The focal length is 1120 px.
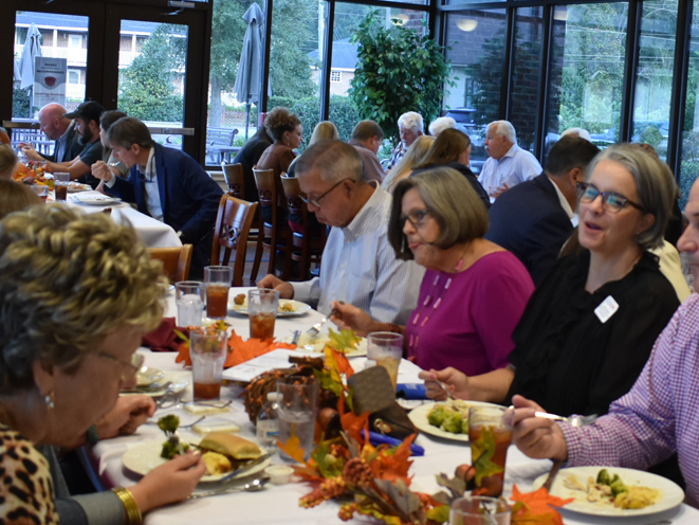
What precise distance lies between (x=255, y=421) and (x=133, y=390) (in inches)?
18.4

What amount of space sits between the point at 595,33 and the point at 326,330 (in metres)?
7.71

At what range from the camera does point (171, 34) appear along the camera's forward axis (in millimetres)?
11573

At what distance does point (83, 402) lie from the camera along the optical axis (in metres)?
1.58

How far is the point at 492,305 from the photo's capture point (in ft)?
10.8

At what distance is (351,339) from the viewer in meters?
2.80

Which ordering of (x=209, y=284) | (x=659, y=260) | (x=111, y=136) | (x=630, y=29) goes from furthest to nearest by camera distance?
1. (x=630, y=29)
2. (x=111, y=136)
3. (x=209, y=284)
4. (x=659, y=260)

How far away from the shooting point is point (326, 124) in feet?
30.8

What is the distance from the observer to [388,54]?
1183cm

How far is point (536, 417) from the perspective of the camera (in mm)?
2234

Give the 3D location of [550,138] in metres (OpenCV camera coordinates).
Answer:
(2.02, -1.25, 11.09)

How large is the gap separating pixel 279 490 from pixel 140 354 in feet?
3.50

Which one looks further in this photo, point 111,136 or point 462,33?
point 462,33

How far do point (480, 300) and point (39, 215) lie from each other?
1.91m

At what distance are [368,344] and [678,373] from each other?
0.75 meters

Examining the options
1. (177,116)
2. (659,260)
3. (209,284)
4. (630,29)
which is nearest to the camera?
(659,260)

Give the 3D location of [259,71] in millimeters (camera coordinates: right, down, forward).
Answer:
(-923, -1993, 11776)

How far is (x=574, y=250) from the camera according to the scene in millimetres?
3103

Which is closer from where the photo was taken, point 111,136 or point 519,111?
point 111,136

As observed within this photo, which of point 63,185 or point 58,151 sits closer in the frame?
point 63,185

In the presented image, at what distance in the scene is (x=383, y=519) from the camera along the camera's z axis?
1.86m

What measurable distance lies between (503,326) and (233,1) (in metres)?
9.09

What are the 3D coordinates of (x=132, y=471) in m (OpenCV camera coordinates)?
(-0.40, 0.39, 2.18)
